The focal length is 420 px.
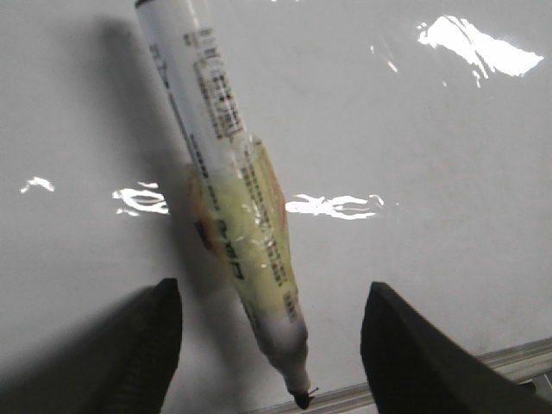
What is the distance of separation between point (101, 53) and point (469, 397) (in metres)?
0.11

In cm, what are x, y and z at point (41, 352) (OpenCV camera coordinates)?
(-6.0, 4.1, 10.9)

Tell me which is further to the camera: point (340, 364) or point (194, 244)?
point (340, 364)

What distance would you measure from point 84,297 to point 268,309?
0.159 ft

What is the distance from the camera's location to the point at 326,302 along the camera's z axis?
161mm

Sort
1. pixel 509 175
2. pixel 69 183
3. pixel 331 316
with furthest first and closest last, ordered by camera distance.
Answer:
pixel 509 175, pixel 331 316, pixel 69 183

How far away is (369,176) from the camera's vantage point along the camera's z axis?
0.17 metres

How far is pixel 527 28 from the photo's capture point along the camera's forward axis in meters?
0.21

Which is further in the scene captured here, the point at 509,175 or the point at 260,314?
the point at 509,175

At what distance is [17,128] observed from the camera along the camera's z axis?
0.329 ft

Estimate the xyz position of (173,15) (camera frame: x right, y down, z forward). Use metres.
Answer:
(-0.022, -0.038, 0.093)

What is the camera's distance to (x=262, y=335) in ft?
0.39

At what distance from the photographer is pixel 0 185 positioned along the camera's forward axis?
10.0 centimetres

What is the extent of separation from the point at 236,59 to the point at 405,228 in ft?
0.33

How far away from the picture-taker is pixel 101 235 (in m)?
0.11

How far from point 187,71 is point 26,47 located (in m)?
0.04

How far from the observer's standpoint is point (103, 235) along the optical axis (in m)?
0.11

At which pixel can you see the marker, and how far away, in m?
[233,197], 0.106 m
